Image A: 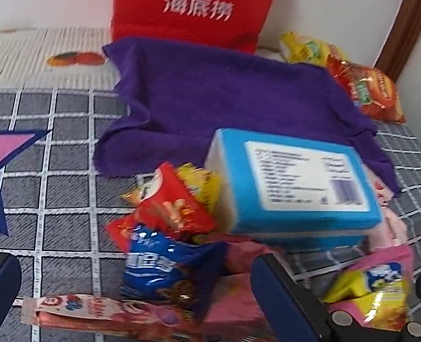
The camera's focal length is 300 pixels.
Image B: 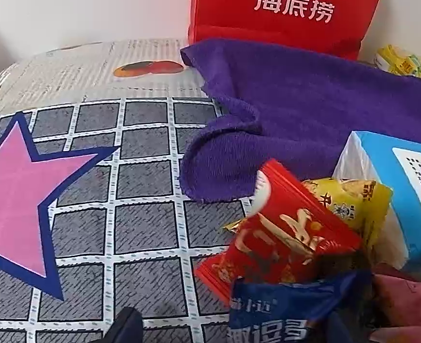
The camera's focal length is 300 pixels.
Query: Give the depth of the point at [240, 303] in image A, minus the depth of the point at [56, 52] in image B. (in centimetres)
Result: -22.3 cm
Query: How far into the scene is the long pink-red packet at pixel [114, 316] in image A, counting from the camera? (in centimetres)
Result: approximately 15.0 cm
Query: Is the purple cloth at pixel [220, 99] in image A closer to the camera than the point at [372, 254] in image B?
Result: nope
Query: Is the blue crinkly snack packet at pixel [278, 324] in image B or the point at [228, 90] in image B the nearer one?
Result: the blue crinkly snack packet at pixel [278, 324] in image B
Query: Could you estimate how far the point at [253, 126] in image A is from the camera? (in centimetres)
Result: approximately 35.2 cm
